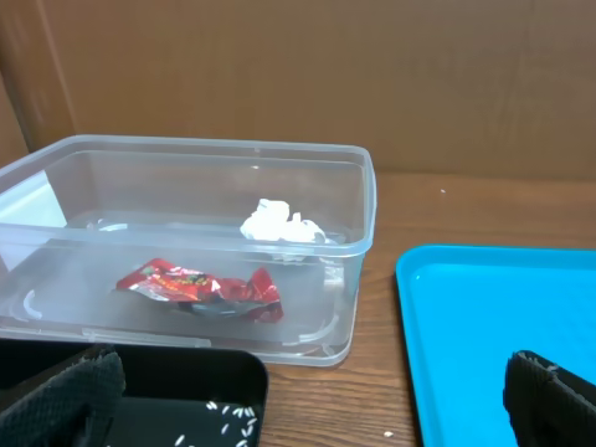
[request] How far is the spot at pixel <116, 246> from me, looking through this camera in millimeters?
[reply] Around 271 mm
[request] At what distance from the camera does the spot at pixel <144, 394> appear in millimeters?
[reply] Around 274 mm
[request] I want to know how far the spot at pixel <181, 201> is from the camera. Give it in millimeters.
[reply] Around 452 mm
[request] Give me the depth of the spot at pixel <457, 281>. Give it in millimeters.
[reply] Around 374 mm
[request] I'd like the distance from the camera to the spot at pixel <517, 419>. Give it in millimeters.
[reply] Around 89 mm
